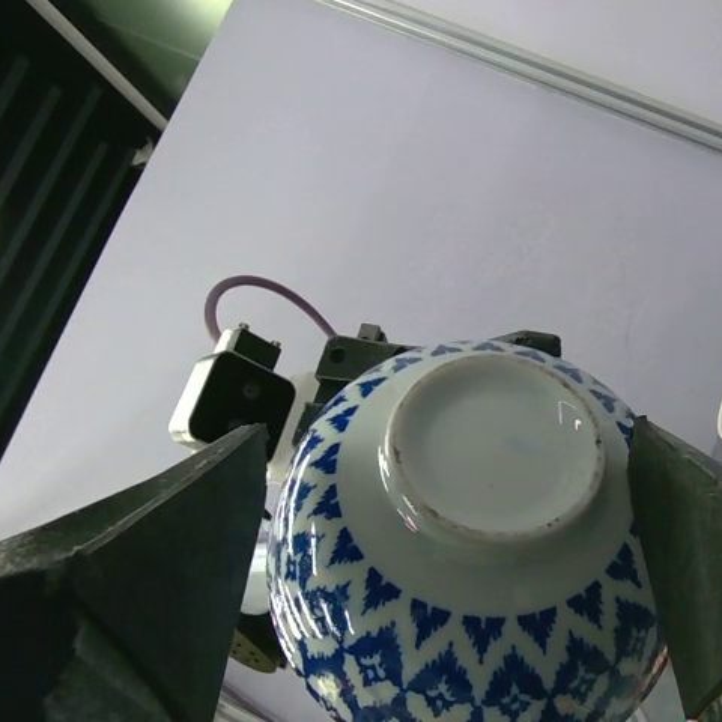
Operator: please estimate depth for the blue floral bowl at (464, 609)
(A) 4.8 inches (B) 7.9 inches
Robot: (A)
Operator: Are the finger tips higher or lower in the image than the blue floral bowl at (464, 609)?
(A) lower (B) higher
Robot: (B)
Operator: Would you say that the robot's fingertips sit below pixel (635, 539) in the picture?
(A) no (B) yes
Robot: (A)
